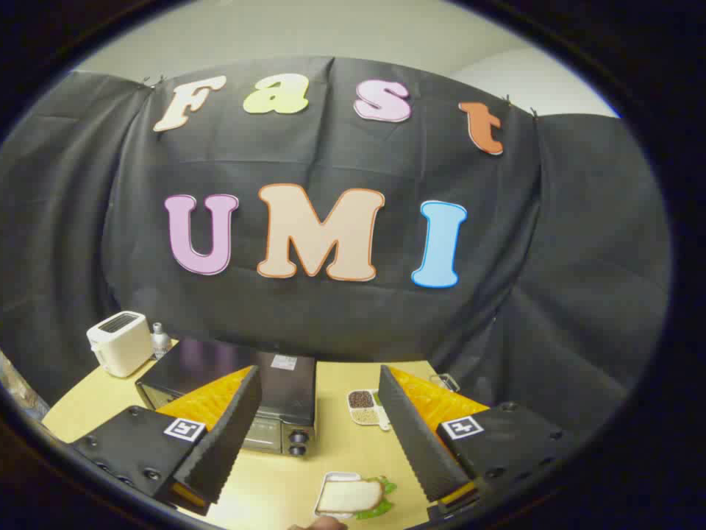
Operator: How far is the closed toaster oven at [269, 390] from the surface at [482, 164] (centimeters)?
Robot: The distance is about 98.6 cm.
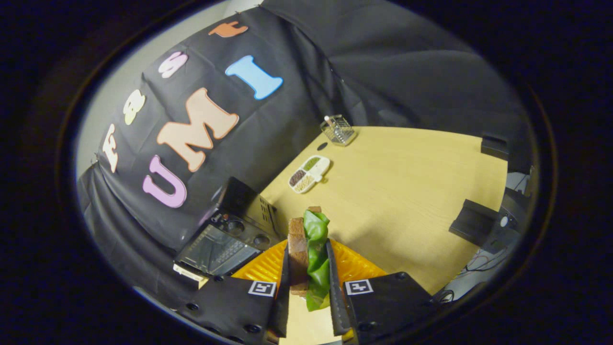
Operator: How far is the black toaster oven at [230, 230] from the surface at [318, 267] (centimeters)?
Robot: The distance is about 23.3 cm.
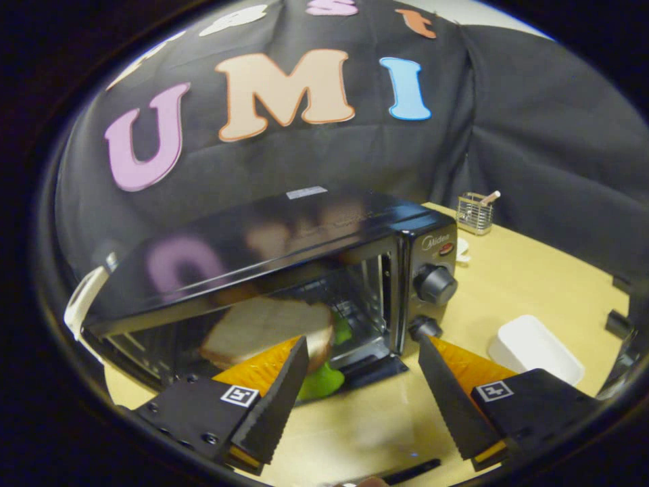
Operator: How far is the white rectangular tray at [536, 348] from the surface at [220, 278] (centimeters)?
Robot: The distance is about 31.0 cm.
